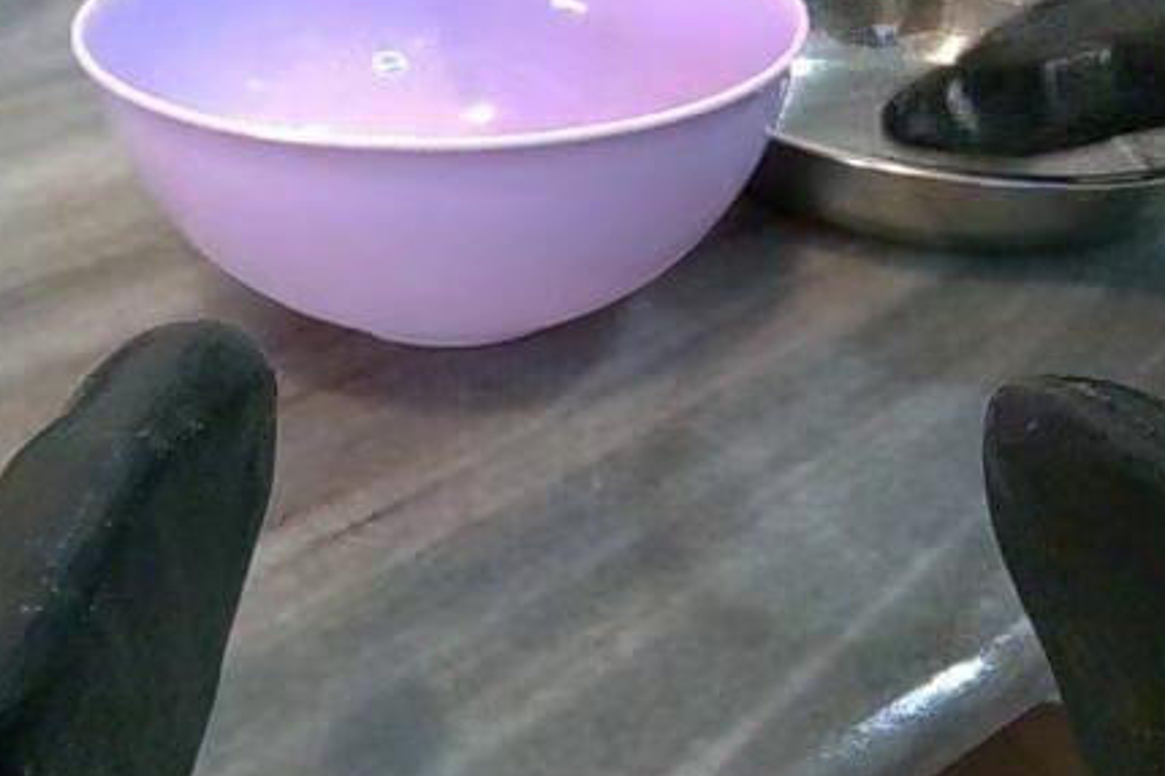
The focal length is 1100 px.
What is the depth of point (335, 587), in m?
0.176
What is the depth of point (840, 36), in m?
0.349
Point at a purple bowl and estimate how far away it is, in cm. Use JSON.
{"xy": [452, 104], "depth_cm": 27.4}
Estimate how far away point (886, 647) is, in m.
0.169
